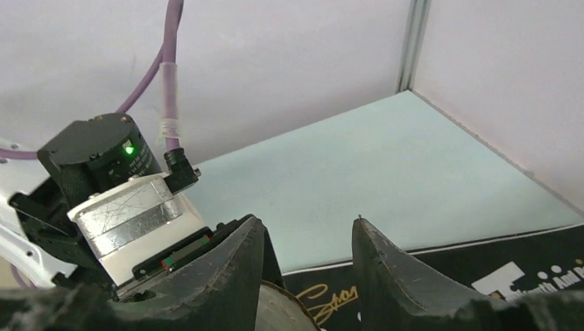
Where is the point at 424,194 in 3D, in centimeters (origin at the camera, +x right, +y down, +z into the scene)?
(24.9, 5.5, 69.8)

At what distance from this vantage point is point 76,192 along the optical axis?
246 mm

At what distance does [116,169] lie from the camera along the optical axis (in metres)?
0.24

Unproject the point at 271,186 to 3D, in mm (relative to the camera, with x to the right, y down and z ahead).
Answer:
(-38, 42, 727)

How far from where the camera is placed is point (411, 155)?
779 mm

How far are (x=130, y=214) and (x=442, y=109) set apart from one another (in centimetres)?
85.2

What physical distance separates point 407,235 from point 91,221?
54.7 centimetres

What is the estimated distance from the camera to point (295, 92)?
0.84 meters

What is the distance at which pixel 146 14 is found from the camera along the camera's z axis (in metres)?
0.61

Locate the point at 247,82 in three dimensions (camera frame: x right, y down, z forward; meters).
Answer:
(-0.089, -0.166, 0.774)

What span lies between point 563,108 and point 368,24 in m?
0.41

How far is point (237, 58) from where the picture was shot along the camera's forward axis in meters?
0.73

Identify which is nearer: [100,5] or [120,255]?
[120,255]

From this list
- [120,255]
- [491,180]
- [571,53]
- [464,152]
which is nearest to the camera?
[120,255]

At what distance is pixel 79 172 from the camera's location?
0.779ft

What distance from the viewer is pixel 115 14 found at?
0.59 meters

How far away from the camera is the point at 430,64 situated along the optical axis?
0.88 m

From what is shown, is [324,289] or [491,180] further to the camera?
[491,180]

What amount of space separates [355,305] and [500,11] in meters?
0.58

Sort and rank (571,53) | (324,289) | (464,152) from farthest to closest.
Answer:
(464,152)
(571,53)
(324,289)

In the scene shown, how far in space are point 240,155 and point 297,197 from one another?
0.17m

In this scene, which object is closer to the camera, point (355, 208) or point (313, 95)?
point (355, 208)

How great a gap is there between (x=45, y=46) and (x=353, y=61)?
1.918ft
